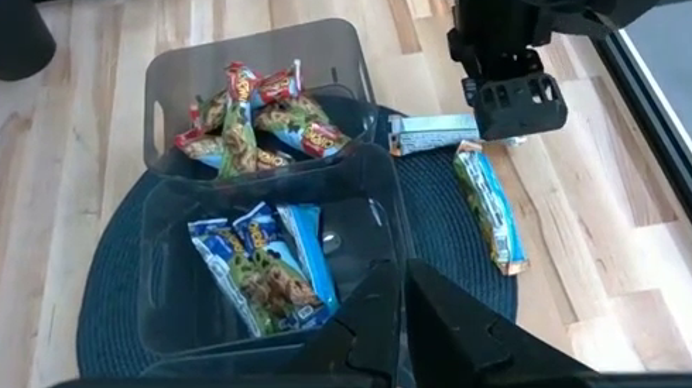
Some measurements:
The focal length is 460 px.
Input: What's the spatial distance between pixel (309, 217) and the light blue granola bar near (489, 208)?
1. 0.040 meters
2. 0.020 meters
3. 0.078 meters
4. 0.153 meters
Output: 4
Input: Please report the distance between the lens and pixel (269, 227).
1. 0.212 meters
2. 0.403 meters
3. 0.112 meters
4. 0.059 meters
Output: 2
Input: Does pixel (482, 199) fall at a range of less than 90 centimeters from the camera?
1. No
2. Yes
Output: 2
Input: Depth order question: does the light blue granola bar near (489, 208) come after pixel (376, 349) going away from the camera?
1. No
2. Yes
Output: 2
